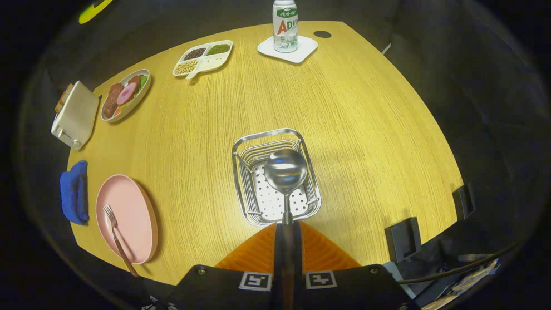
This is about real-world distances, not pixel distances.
distance from pixel column 186, row 159 to pixel column 215, row 26: 53.6 cm
estimated 3D distance, pixel column 316, row 132 to pixel column 370, row 64: 29.7 cm
pixel column 215, row 26 camera range: 43.4 cm
pixel column 161, row 146 observed depth: 31.2 cm
pixel column 306, row 100 depth value: 32.6 cm
farthest of pixel column 316, row 132 and pixel column 314, row 29: pixel column 314, row 29
